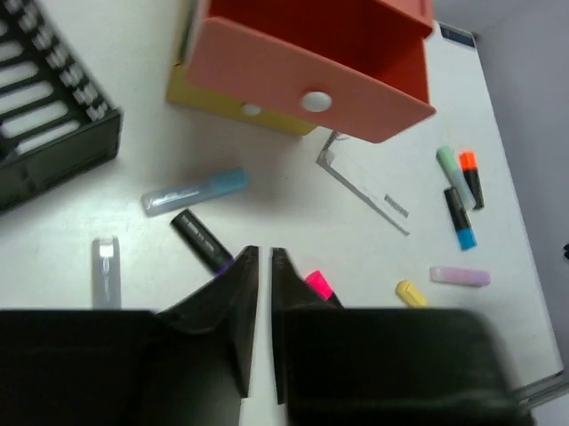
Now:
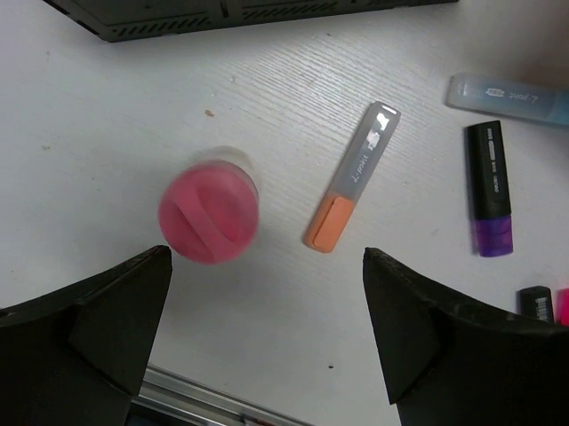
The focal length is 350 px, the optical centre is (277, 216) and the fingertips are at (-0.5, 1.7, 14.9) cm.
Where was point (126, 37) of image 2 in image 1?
out of view
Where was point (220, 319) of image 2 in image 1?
out of view
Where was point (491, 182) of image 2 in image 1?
[206, 246]
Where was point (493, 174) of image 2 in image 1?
[204, 240]
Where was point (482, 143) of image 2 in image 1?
[185, 227]
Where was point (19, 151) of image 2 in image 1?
out of view
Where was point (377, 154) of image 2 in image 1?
[115, 272]
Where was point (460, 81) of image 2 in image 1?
[146, 199]
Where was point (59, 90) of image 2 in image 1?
out of view
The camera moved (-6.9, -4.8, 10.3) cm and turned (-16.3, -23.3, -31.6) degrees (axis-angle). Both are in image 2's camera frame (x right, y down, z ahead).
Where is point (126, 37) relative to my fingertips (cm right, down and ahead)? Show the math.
In image 1: out of view, so can't triangulate
Estimated depth ≈ 23.1 cm
Right of the camera ≈ -10.1 cm
Down from the camera ≈ -12.0 cm
Offset = (right, down, depth) - fingertips = (-10.1, -12.0, 23.1) - (-0.5, 1.7, 14.9) = (-9.6, -13.7, 8.2) cm
If I closed now, would that point be between the fingertips? no
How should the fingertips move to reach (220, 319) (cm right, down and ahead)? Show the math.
In image 1: out of view, so can't triangulate
Estimated depth ≈ 28.6 cm
Right of the camera = (x - centre x) × depth / focal length = (220 - 277) × 28.6 / 350 = -4.7 cm
Down from the camera = (y - centre y) × depth / focal length = (319 - 216) × 28.6 / 350 = 8.4 cm
Offset = (right, down, depth) - fingertips = (-4.7, 8.4, 28.6) - (-0.5, 1.7, 14.9) = (-4.2, 6.7, 13.7) cm
If I closed now, would that point be between the fingertips? no
